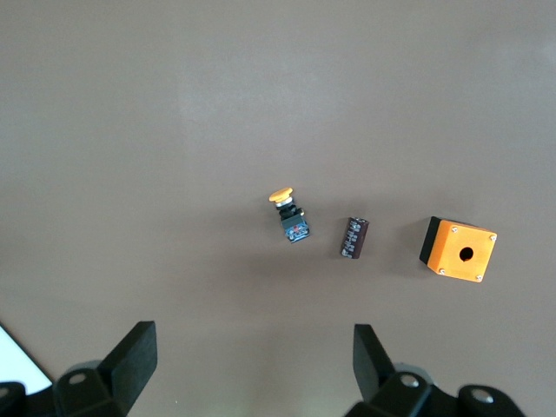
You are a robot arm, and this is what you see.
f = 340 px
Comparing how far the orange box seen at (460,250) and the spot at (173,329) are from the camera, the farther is the spot at (173,329).
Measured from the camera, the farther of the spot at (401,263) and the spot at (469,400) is the spot at (401,263).
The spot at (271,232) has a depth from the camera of 21.4 in.
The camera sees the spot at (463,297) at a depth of 22.4 in.
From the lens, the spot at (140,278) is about 22.0 in away.
